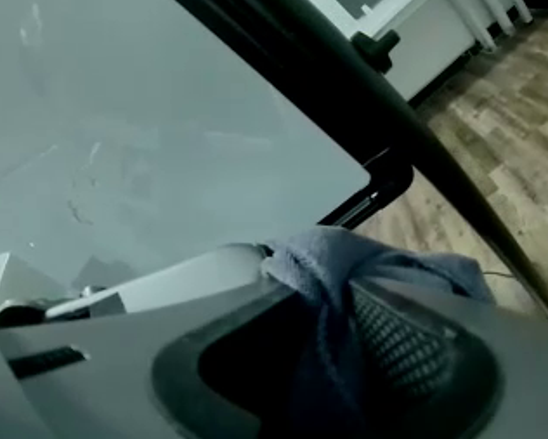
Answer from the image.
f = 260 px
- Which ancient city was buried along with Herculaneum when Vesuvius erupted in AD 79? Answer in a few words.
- Pompeii
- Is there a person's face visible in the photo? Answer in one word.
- No
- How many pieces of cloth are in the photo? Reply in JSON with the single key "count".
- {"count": 1}
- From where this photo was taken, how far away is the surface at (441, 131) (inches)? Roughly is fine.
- 40 in
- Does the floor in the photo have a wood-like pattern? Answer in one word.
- Yes
